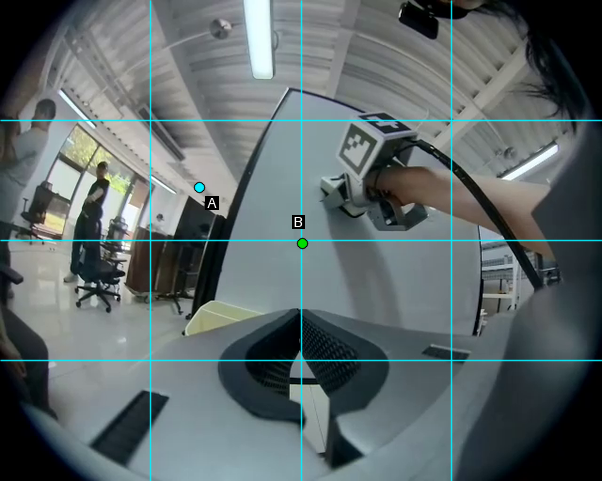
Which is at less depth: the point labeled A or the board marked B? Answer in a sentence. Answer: Comparing the point labeled A with the board marked B, the nearer to the camera is the board marked B.
